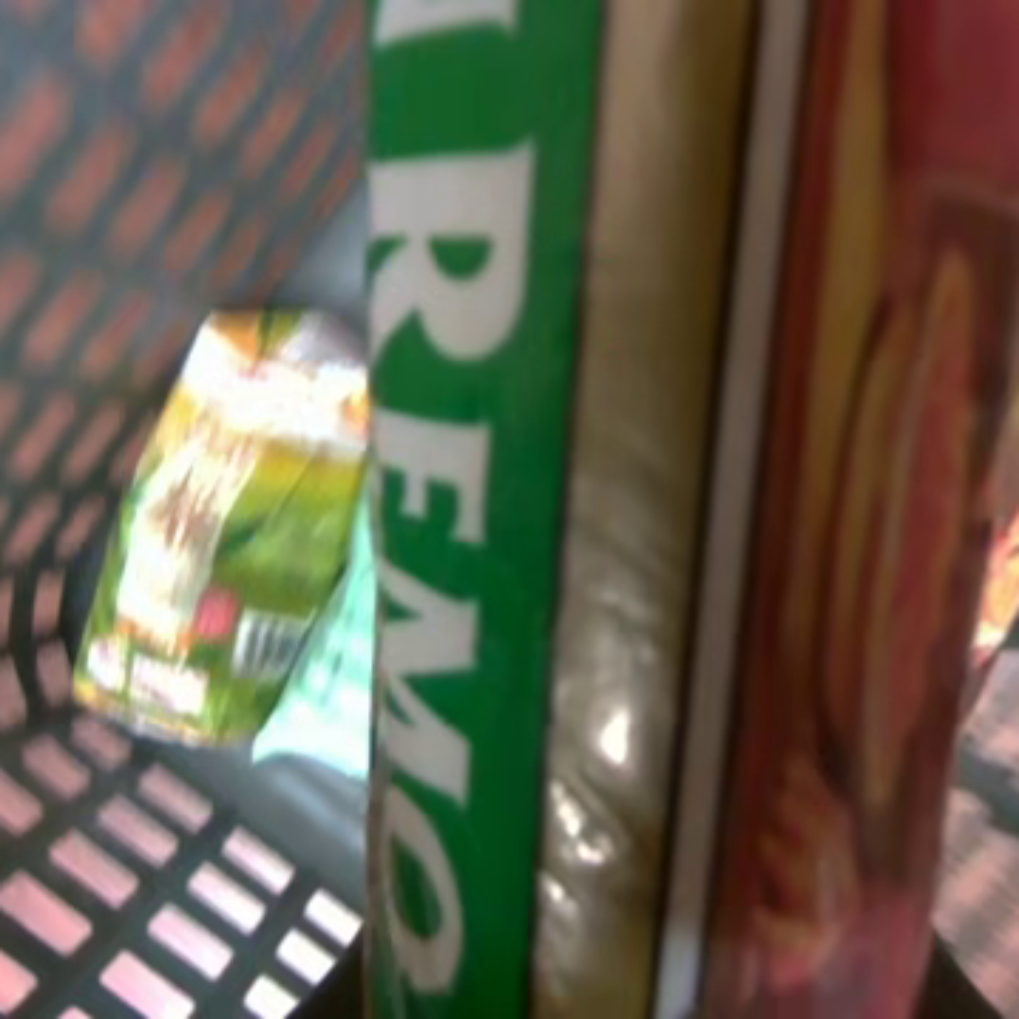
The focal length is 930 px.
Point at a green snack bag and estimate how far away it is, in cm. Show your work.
Location: (237, 509)
Opposite edges: (166, 734), (305, 317)
Size in pixels = sqrt((305 - 166)^2 + (734 - 317)^2) = 440 px
Physical size: about 14.3 cm
Distance = focal length * physical size / size in pixels = 930 * 14.3 / 440 = 30.2 cm
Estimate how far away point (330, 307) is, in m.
0.321
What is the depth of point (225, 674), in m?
0.299
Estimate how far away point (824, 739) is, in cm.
6.0
